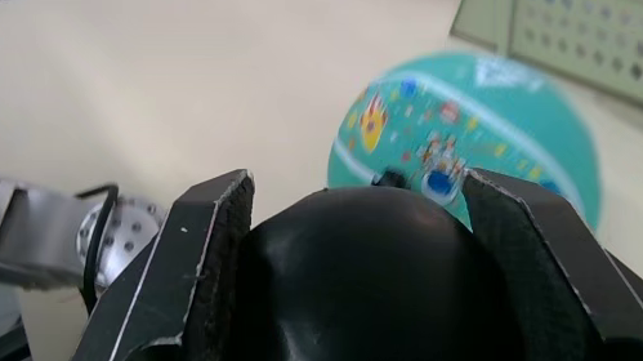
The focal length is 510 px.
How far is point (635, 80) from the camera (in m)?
0.491
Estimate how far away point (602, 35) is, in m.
0.493
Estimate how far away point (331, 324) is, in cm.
6.9
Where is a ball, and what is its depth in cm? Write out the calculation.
Location: (450, 112)
Endpoints: (346, 116), (597, 162)
Apparent span = √((597 - 346)² + (162 - 116)²) = 255 px
Actual span ≈ 15.1 cm
Depth = focal length × actual span / apparent span = 510 × 15.1 / 255 = 30.2 cm
